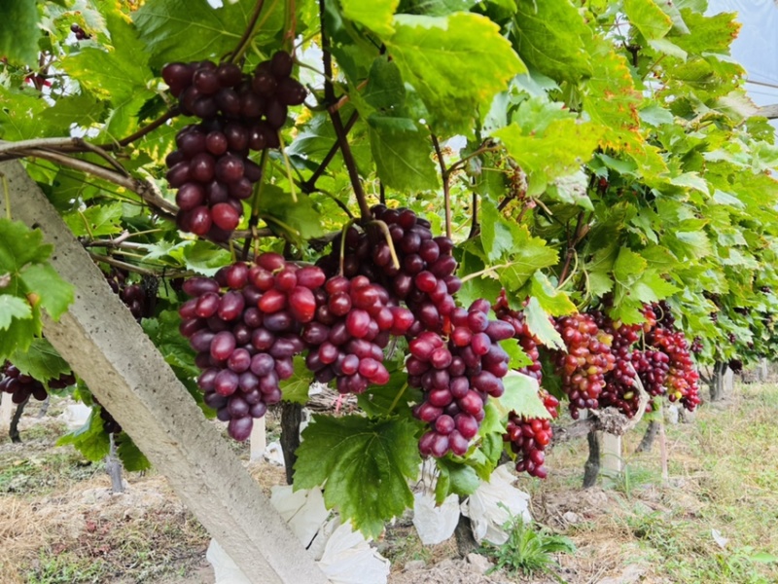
Width of the grape bunch at 225,136 please. [centimetres]
around 12.2 cm
The grape bunch at 225,136 or the grape stem at 255,205 bigger?
the grape bunch
how far between the grape leaf at 445,63 and the grape stem at 255,205
[centimetres]
around 25.9 cm
